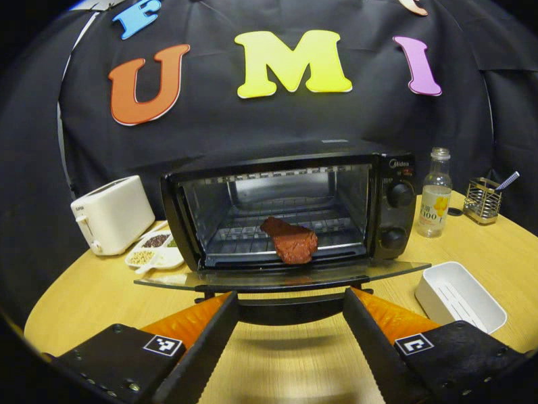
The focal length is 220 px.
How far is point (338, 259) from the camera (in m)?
0.286
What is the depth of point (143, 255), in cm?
35.2
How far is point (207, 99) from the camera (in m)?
0.492
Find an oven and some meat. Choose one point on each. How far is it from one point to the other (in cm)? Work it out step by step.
Oven: pixel (296, 209), depth ≈ 43.1 cm
Meat: pixel (288, 241), depth ≈ 29.4 cm
Gap across the image ≈ 4.8 cm
Depth gap = 43.1 - 29.4 = 13.7 cm
Distance = sqrt(gap across the image^2 + depth gap^2) = sqrt(4.8^2 + 13.7^2) = 14.5 cm
